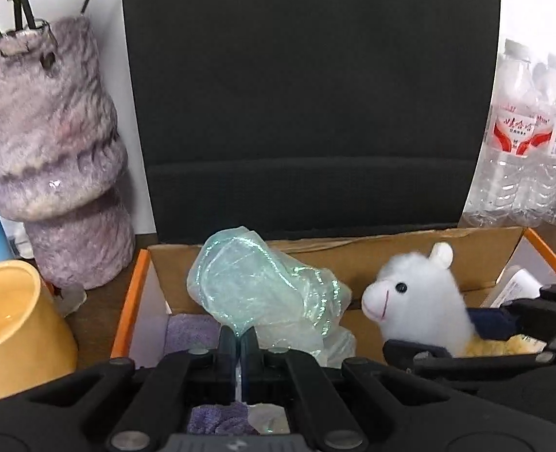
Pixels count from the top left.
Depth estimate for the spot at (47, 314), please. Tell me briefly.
The z-distance from the camera to the spot at (47, 314) is 20.7 centimetres.
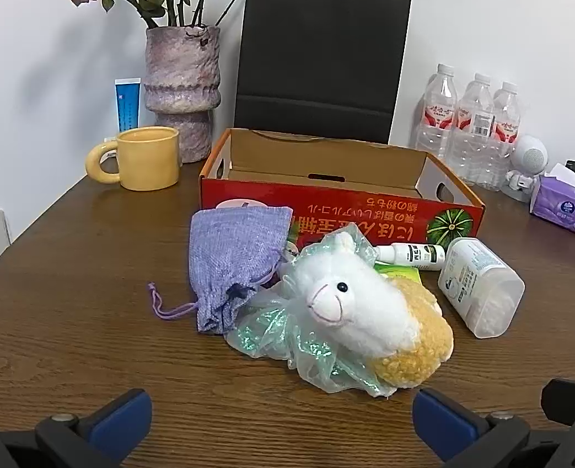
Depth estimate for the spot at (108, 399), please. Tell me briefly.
The z-distance from the camera to the spot at (108, 399) is 24.7 centimetres.
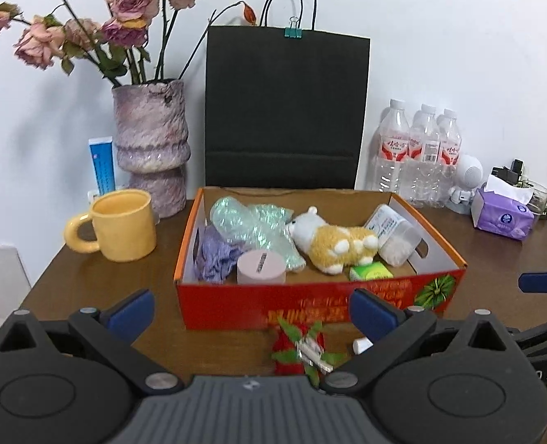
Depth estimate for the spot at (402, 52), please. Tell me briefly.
The z-distance from the camera to the spot at (402, 52) is 52.1 centimetres.
